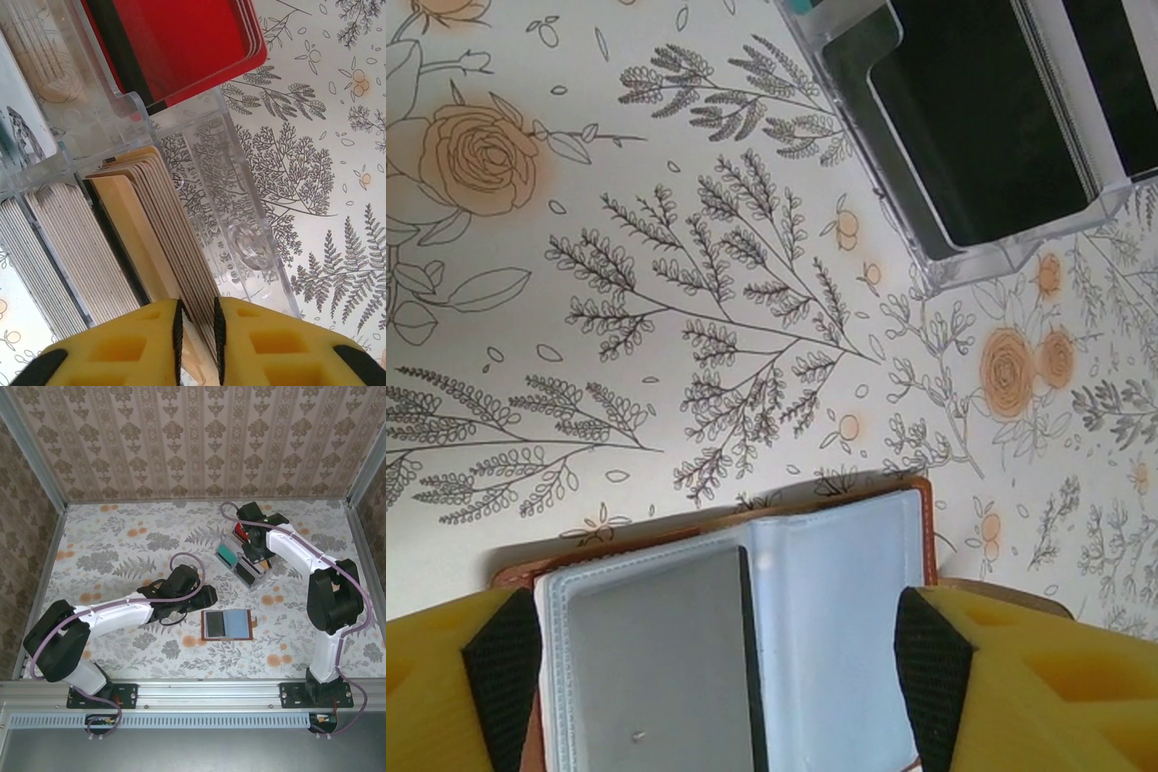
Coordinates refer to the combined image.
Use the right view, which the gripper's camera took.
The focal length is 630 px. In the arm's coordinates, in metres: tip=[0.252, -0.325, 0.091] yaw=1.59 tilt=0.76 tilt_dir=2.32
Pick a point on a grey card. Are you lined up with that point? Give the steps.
Grey card: at (655, 660)
Where the gripper would land if lowered vertically: (543, 533)
Error right in the picture ≈ 0.025 m
Error up in the picture ≈ -0.033 m
Picture right, in the arm's axes = (cos(yaw), sin(yaw)) = (cos(1.59), sin(1.59)) = (-0.019, 1.000)
Picture up, in the arm's axes = (-sin(yaw), cos(yaw)) = (-1.000, -0.019)
Move = error right * picture right + error up * picture up = 0.025 * (-0.019, 1.000) + (-0.033) * (-1.000, -0.019) = (0.033, 0.026) m
Target = tip + move = (0.252, -0.325) + (0.033, 0.026) = (0.285, -0.299) m
Distance to move = sqrt(0.033^2 + 0.026^2) = 0.042 m
Lined up (within 0.02 m)? 0.042 >= 0.02, so no
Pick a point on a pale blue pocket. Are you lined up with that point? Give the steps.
Pale blue pocket: at (848, 596)
Where the gripper would land if lowered vertically: (543, 533)
Error right in the picture ≈ 0.094 m
Error up in the picture ≈ -0.030 m
Picture right, in the arm's axes = (cos(yaw), sin(yaw)) = (cos(1.59), sin(1.59)) = (-0.019, 1.000)
Picture up, in the arm's axes = (-sin(yaw), cos(yaw)) = (-1.000, -0.019)
Move = error right * picture right + error up * picture up = 0.094 * (-0.019, 1.000) + (-0.030) * (-1.000, -0.019) = (0.028, 0.095) m
Target = tip + move = (0.252, -0.325) + (0.028, 0.095) = (0.280, -0.230) m
Distance to move = sqrt(0.028^2 + 0.095^2) = 0.099 m
Lined up (within 0.02 m)? 0.099 >= 0.02, so no
